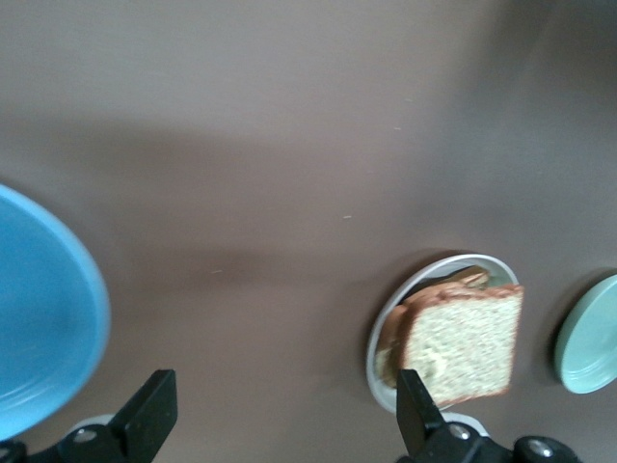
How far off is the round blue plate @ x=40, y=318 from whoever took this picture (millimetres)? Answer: It's 257 mm away.
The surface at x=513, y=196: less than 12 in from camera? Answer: no
